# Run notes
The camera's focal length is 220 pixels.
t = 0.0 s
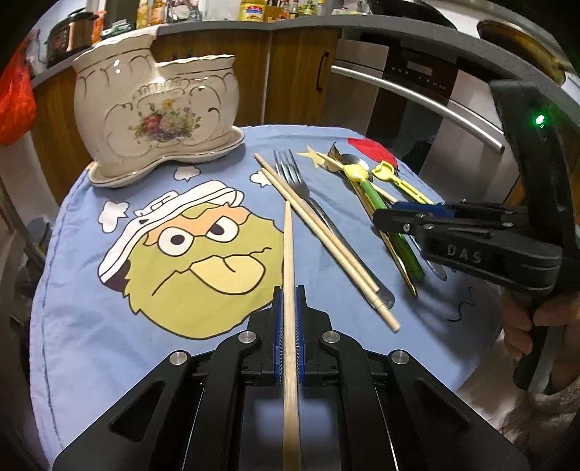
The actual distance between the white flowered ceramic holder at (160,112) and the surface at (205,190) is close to 8.8 cm.
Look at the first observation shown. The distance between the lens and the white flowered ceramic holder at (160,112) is 15.0 cm.
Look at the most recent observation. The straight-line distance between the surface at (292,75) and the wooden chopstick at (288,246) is 86.1 cm.
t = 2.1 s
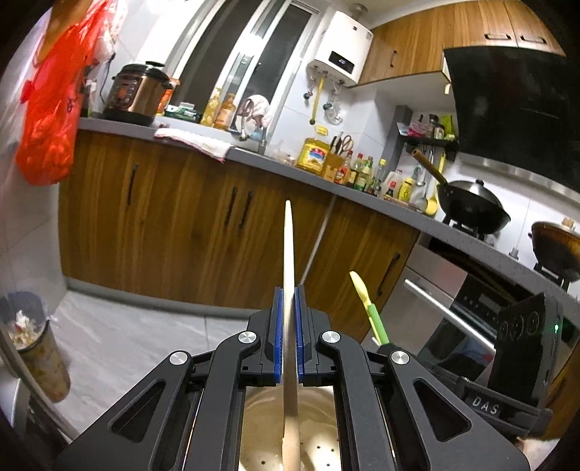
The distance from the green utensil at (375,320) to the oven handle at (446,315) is 41.5 cm.
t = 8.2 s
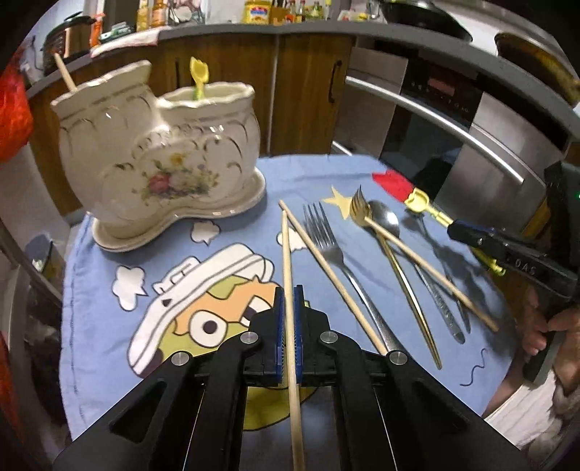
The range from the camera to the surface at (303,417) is 10.6 cm.
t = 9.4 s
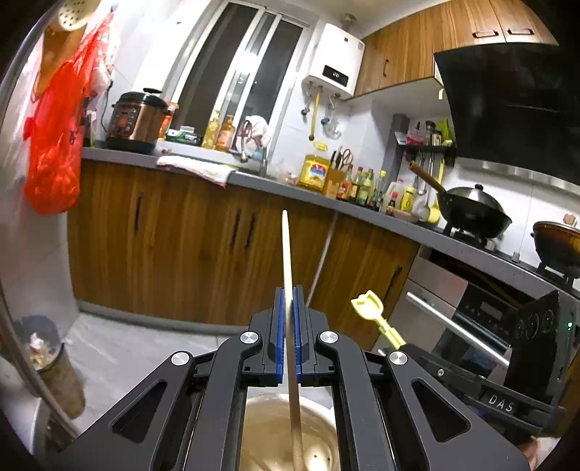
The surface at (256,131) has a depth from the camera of 109.7 cm.
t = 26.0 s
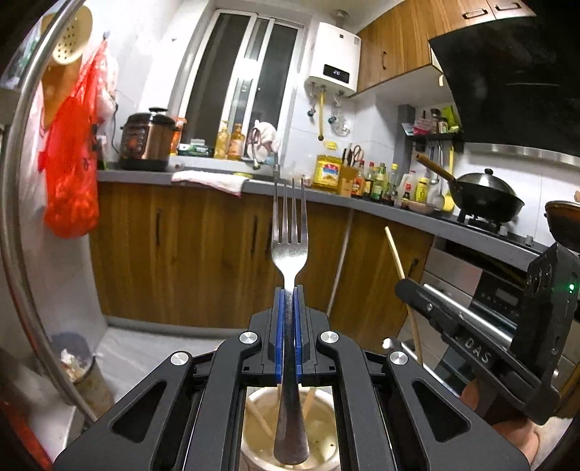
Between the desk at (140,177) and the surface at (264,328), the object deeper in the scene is the desk at (140,177).
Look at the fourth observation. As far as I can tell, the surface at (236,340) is 7.6 cm from the camera.
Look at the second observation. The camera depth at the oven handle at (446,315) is 42.0 cm.
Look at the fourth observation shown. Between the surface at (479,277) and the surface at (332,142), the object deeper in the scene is the surface at (332,142).
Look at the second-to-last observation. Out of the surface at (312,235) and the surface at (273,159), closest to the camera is the surface at (312,235).
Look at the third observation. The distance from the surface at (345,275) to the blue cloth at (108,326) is 20.2 cm.
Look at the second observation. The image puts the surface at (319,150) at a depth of 127.0 cm.
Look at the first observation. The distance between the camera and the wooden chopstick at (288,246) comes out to 15.5 cm.
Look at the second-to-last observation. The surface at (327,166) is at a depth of 134.3 cm.
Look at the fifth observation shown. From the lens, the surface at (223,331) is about 102.3 cm away.
